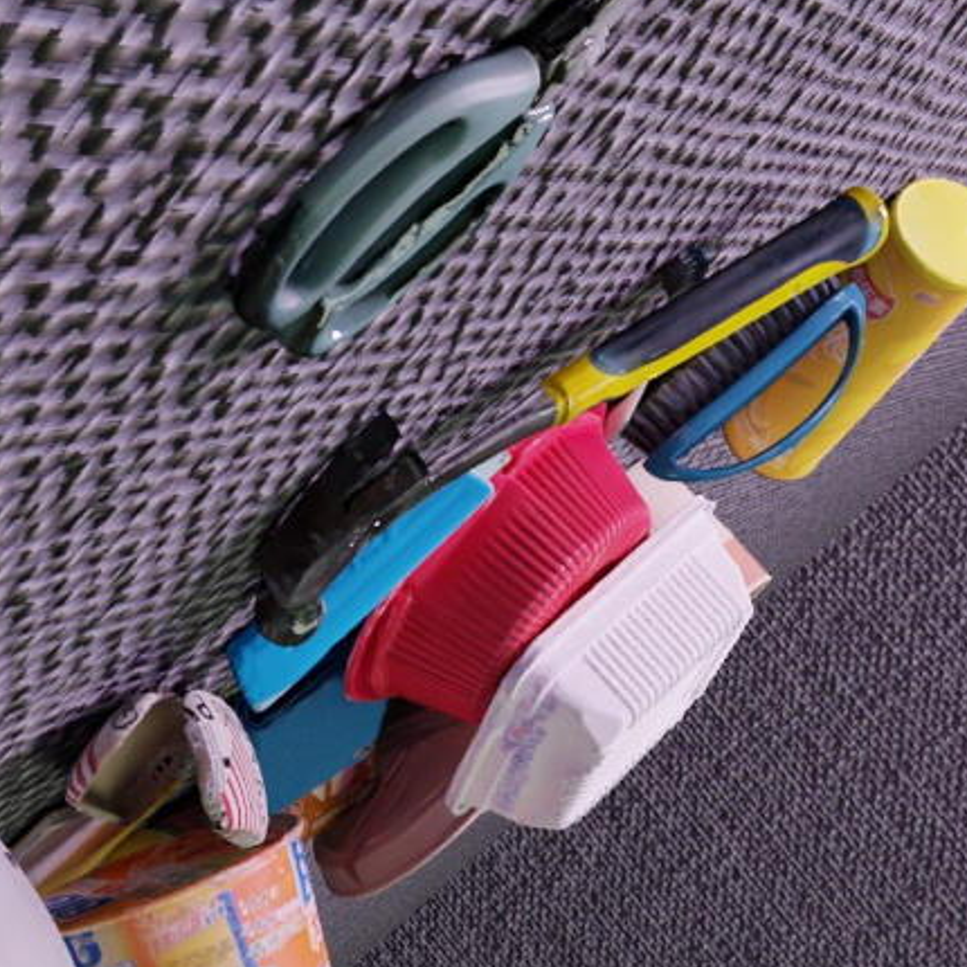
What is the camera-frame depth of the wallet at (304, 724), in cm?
108.5
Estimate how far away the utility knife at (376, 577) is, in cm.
91.1
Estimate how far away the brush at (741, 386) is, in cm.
108.5
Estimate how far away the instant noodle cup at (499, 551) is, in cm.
100.7
